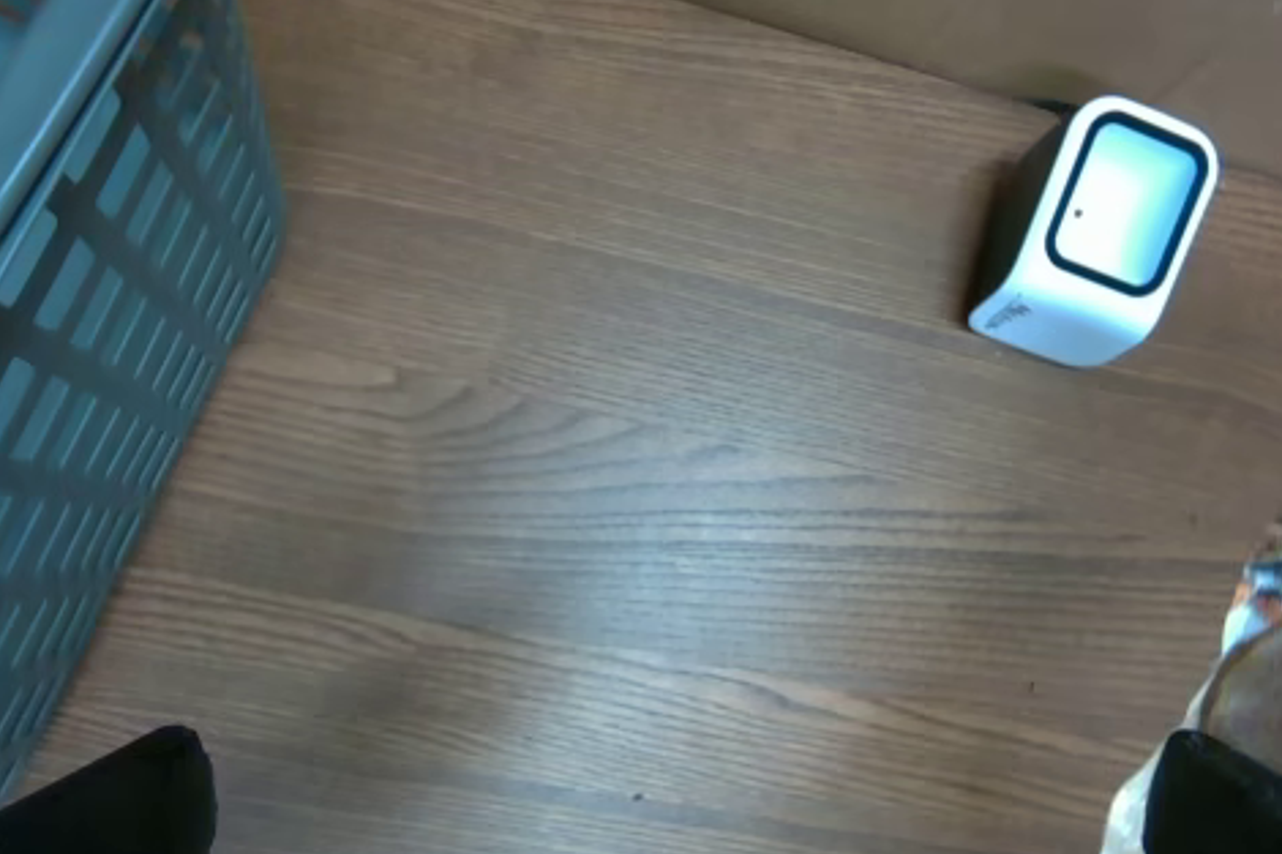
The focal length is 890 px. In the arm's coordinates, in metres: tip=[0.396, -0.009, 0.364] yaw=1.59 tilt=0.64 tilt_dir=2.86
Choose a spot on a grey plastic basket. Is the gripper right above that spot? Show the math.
Grey plastic basket: pixel (36, 208)
Spot straight below the gripper: (510, 639)
Offset right in the picture ≈ -0.118 m
Offset up in the picture ≈ 0.104 m
Picture right, in the arm's axes = (cos(yaw), sin(yaw)) = (cos(1.59), sin(1.59)) = (-0.019, 1.000)
Picture up, in the arm's axes = (-sin(yaw), cos(yaw)) = (-1.000, -0.019)
Move = offset right × picture right + offset up × picture up = -0.118 × (-0.019, 1.000) + 0.104 × (-1.000, -0.019) = (-0.102, -0.120) m
New position = tip + move = (0.396, -0.009) + (-0.102, -0.120) = (0.294, -0.129) m
Distance to move = √((-0.102)² + (-0.120)²) = 0.157 m
Lined up (within 0.02 m)? 0.157 ≥ 0.02, so no
